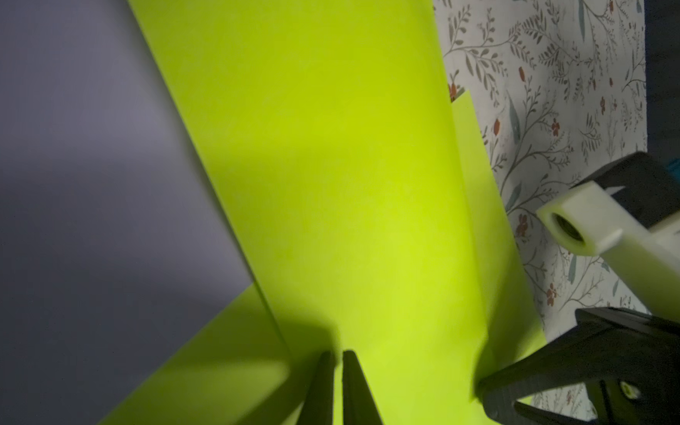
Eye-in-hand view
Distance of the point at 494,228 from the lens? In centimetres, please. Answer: 15.8 centimetres
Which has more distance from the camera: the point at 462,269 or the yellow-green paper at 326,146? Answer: the point at 462,269
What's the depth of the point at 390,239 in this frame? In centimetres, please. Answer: 10.9 centimetres
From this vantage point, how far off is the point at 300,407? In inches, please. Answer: 2.7 inches
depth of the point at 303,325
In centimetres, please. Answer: 9.1 centimetres
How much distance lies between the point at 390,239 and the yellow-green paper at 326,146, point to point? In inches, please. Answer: 1.8 inches
